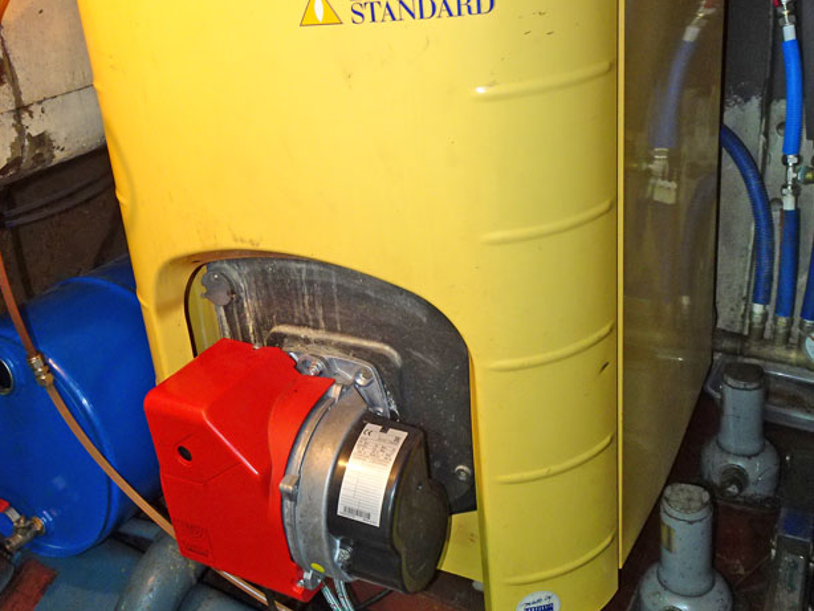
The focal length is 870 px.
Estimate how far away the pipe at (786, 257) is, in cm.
134.0
